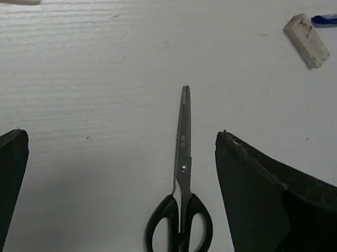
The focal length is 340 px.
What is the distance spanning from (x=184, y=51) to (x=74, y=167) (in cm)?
13.1

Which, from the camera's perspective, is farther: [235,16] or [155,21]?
[235,16]

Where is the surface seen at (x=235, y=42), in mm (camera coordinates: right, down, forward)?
(59, -76, 307)

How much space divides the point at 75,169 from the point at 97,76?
0.241 ft

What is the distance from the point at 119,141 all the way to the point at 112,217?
63mm

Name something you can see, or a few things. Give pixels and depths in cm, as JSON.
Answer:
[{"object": "scissors", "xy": [181, 183], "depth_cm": 30.2}]

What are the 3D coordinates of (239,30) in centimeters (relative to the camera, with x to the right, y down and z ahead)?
(6.4, -8.7, 30.7)

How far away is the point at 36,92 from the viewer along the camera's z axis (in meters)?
0.235

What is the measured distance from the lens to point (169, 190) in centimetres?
30.0

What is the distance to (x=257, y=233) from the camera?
105 millimetres

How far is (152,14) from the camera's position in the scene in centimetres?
26.6

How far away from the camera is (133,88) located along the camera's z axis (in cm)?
26.9

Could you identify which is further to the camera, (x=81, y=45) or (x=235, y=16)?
(x=235, y=16)

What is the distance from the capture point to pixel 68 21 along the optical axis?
23.7cm

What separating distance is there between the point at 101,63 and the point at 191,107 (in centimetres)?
8.9

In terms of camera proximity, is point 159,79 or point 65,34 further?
point 159,79

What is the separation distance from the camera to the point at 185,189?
1.001ft

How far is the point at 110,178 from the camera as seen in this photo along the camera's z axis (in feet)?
0.895
